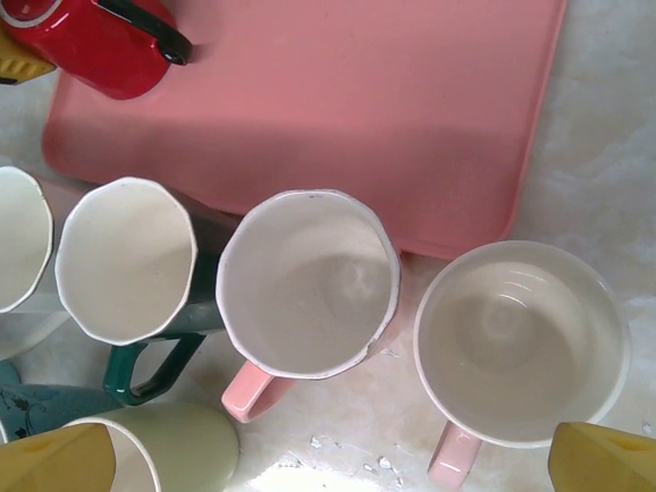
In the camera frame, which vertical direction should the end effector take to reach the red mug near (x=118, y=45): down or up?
Up

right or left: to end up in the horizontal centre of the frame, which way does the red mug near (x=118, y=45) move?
Right

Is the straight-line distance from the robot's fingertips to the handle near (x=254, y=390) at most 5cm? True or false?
False

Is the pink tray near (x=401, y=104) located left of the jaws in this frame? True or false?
False

